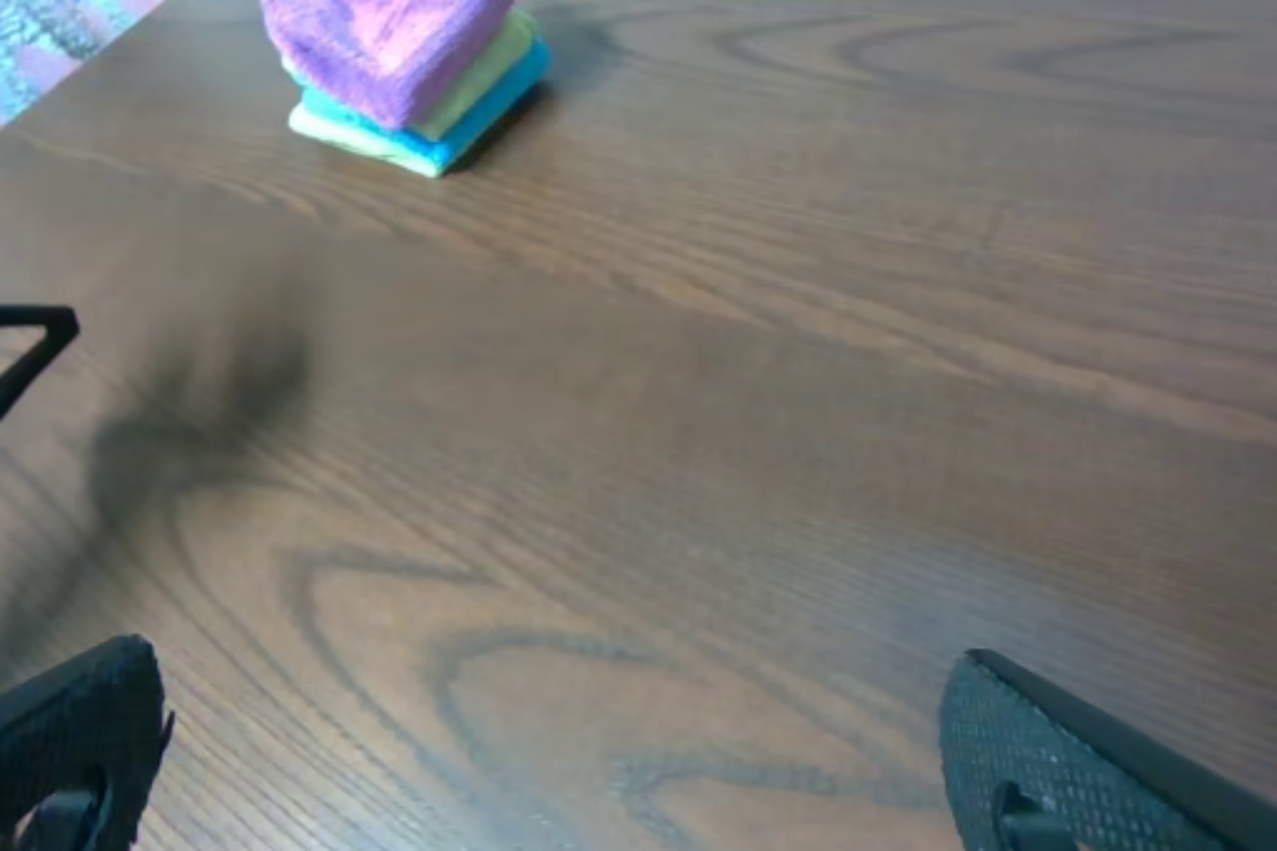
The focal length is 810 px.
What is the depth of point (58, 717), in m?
0.075
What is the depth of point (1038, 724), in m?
0.077
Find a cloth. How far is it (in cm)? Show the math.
Position in the image: (380, 28)
Edge pixels: (278, 46), (485, 46)
Span in the image = 485 - 278 = 207 px
Real span ≈ 14.3 cm
Distance = focal length × real span / span in the image = 810 × 14.3 / 207 = 56.0 cm
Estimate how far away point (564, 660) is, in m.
0.340
